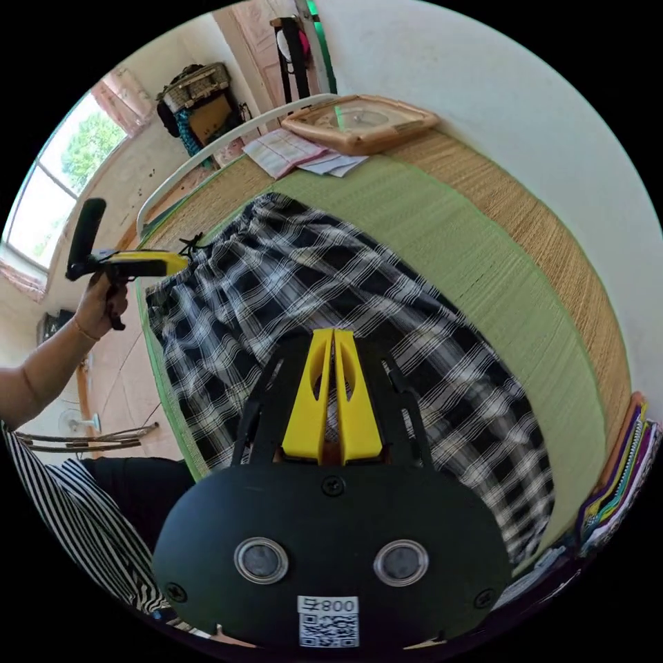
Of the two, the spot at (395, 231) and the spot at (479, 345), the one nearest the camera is the spot at (479, 345).
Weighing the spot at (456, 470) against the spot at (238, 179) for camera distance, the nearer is the spot at (456, 470).
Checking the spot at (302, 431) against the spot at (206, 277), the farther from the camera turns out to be the spot at (206, 277).
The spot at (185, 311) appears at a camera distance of 24.1 cm.
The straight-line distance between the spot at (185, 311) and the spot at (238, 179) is 32.9 cm.
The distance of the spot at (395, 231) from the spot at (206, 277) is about 28.0 cm.
